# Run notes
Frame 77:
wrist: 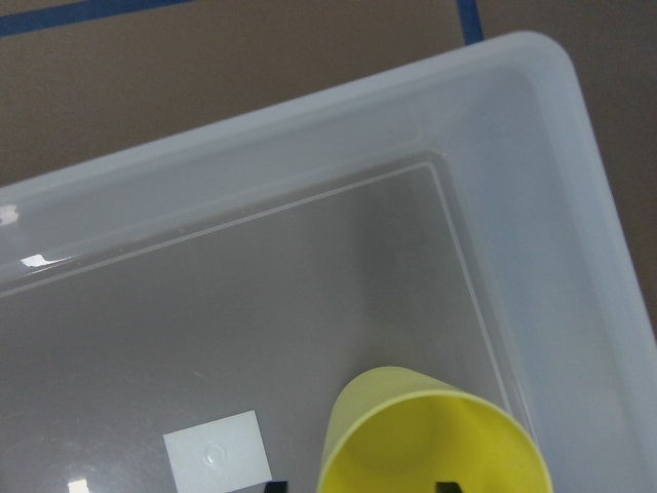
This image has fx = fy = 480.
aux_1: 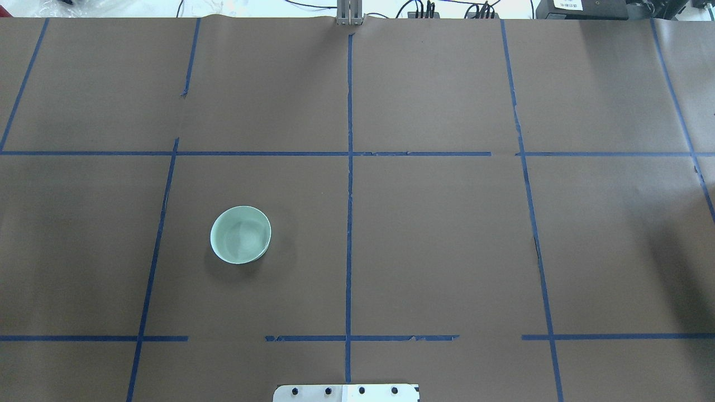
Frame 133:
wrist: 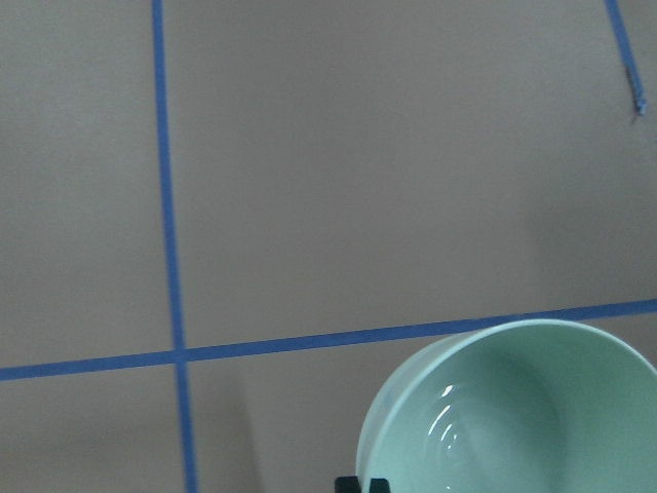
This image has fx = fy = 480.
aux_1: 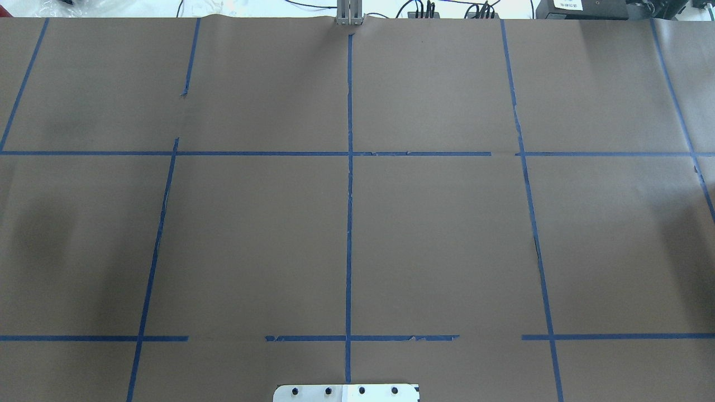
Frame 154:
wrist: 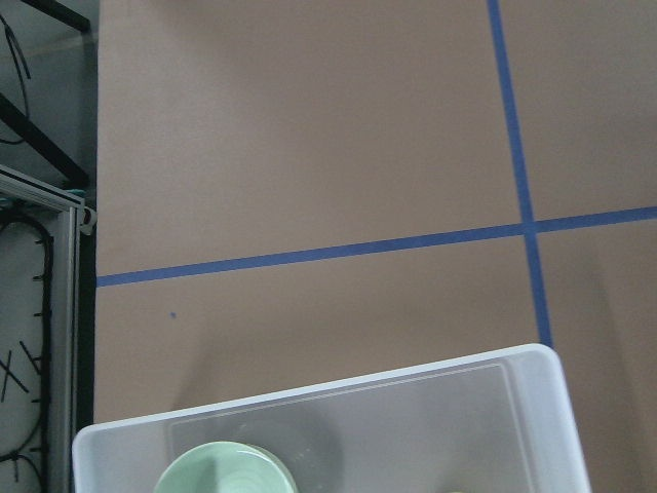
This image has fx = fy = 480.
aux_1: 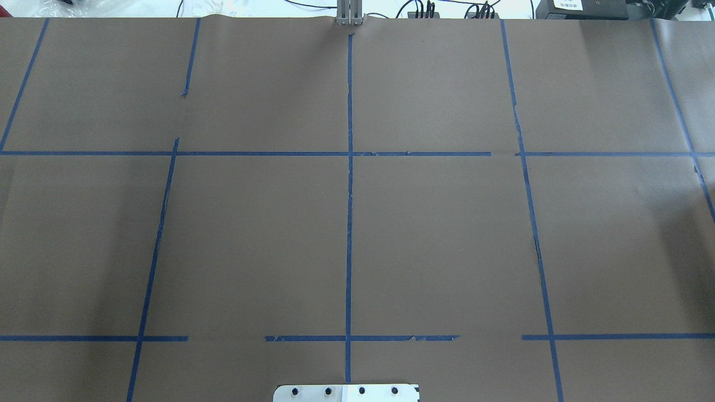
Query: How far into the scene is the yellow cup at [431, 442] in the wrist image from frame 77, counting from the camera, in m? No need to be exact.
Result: 0.23 m
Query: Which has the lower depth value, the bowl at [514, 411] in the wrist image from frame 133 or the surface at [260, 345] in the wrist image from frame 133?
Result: The bowl at [514, 411] in the wrist image from frame 133
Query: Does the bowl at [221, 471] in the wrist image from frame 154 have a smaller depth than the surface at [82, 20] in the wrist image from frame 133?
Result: Yep
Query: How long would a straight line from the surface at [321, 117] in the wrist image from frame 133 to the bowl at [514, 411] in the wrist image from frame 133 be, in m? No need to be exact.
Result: 0.28 m
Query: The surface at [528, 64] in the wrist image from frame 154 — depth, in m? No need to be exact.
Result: 0.43 m
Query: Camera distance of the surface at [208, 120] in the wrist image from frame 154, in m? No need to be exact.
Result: 0.46 m
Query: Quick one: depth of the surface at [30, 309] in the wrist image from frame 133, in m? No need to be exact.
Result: 0.42 m
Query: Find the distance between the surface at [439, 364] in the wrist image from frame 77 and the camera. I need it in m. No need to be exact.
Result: 0.24 m
